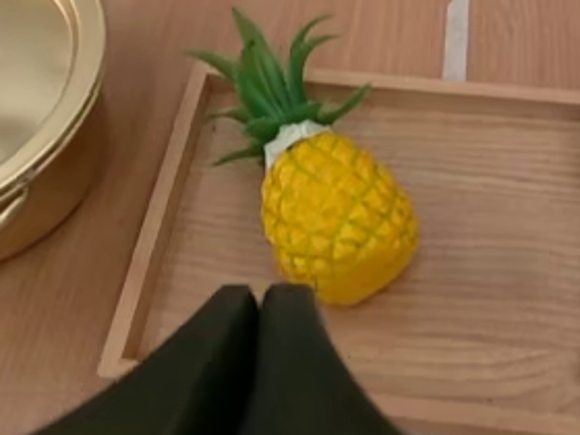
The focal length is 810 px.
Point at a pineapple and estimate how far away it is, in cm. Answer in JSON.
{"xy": [336, 216], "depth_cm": 30.4}
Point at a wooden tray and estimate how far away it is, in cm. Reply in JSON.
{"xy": [475, 351], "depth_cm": 32.9}
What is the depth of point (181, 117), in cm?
38.6
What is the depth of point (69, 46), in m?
0.357
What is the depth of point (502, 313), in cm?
33.8
